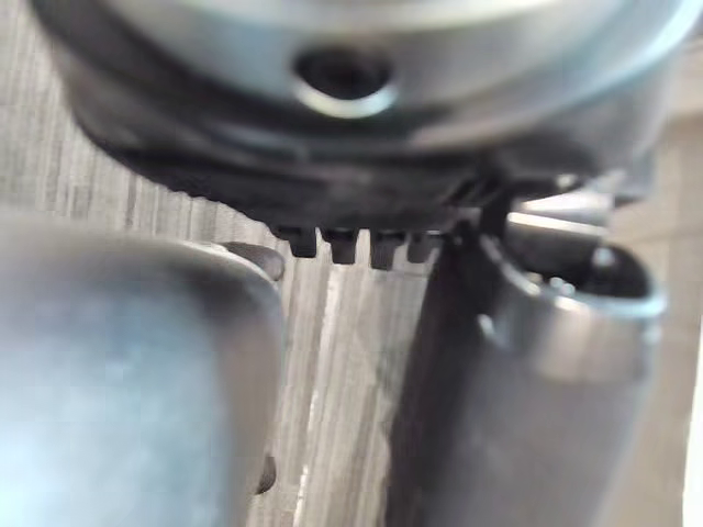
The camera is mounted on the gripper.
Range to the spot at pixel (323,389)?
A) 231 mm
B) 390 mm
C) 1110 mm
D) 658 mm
D)
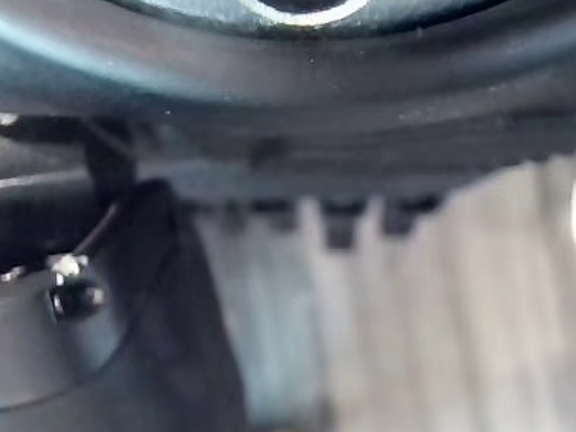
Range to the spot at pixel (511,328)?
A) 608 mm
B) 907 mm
A)
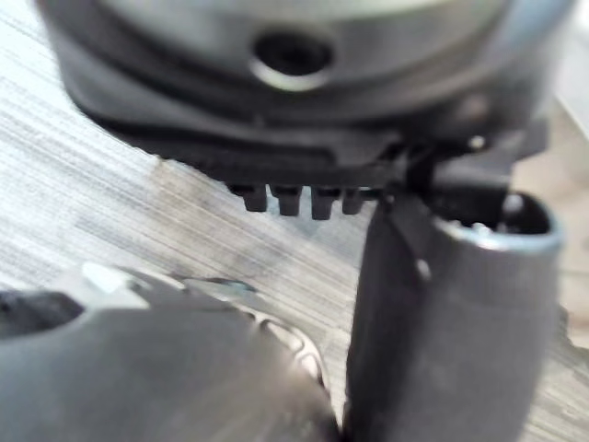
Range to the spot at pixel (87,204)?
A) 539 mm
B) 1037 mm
A)
